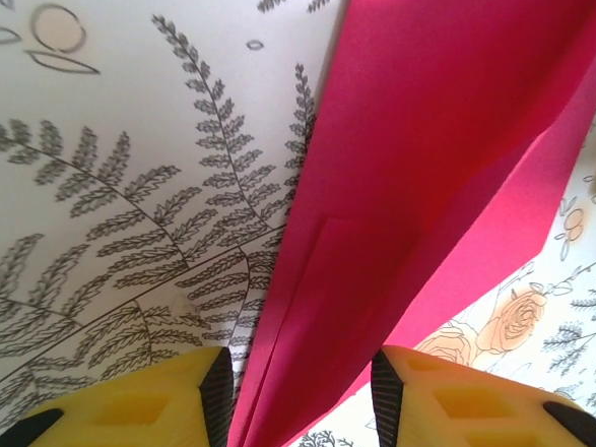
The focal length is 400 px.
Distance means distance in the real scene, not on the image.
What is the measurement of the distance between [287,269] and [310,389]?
40mm

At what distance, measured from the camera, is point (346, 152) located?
0.302 feet

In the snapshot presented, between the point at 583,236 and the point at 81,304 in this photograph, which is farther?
the point at 583,236

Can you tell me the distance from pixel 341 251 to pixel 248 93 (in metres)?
0.045

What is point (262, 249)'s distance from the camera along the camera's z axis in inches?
3.68

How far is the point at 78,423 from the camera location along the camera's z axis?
61 millimetres

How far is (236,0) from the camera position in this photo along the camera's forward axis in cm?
7.2

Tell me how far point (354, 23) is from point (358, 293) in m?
0.066

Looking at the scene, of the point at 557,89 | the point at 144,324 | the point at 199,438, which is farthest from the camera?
the point at 557,89

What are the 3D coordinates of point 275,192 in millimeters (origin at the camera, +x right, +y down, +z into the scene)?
(-5, -7, 90)

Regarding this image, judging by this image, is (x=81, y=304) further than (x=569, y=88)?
No

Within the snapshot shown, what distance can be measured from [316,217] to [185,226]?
0.031m

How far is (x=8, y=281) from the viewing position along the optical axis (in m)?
0.074

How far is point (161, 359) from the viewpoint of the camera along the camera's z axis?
0.093 metres

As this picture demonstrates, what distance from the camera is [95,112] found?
0.229 ft

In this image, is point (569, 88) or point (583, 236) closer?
point (569, 88)

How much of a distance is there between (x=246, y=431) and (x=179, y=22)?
10.3 centimetres

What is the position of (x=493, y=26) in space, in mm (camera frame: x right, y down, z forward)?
(48, -48, 95)

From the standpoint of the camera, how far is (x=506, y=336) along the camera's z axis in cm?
14.9

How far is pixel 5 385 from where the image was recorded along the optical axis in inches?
3.16

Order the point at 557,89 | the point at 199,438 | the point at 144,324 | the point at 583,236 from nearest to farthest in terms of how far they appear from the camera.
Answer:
1. the point at 199,438
2. the point at 144,324
3. the point at 557,89
4. the point at 583,236

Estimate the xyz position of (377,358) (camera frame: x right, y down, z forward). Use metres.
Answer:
(0.018, 0.030, 0.089)

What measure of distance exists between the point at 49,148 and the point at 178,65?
27 mm
